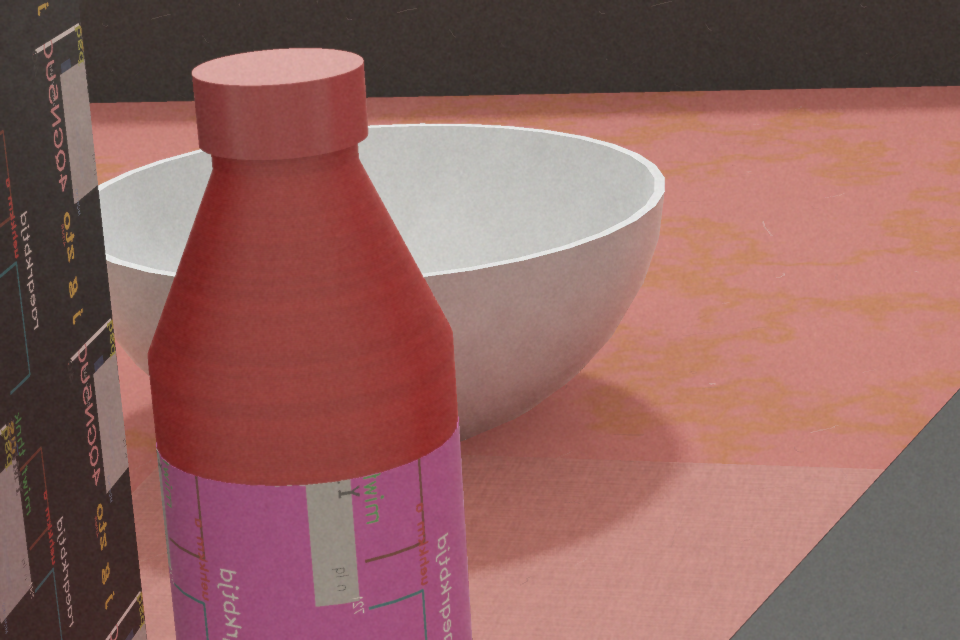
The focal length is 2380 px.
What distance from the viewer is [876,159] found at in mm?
998

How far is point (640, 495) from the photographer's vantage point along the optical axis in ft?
2.159

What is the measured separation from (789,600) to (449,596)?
15.1cm

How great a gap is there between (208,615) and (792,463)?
0.289 m

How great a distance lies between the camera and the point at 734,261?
0.870 m

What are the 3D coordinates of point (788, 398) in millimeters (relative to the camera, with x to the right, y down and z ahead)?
(95, 24, 730)

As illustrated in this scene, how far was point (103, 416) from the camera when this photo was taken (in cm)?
54.2

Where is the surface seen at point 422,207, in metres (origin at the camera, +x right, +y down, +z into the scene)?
(-0.019, -0.038, 0.796)

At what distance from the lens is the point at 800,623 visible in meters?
0.549

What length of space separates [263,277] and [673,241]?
0.504 m

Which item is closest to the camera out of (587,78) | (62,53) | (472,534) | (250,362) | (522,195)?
(250,362)

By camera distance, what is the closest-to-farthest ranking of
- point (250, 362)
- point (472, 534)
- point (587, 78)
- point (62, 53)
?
point (250, 362), point (62, 53), point (472, 534), point (587, 78)

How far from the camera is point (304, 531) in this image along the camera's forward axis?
41.3cm

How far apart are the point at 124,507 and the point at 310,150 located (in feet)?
0.579

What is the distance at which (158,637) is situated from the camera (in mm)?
588

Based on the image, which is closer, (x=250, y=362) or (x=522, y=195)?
(x=250, y=362)

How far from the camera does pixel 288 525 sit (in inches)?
16.23

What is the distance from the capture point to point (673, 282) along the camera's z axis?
85.0 cm

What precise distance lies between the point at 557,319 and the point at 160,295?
109mm

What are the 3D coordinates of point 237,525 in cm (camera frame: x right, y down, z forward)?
(-4.2, 3.6, 41.5)

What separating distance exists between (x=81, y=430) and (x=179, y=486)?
0.112 m

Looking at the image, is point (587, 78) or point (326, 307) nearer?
point (326, 307)
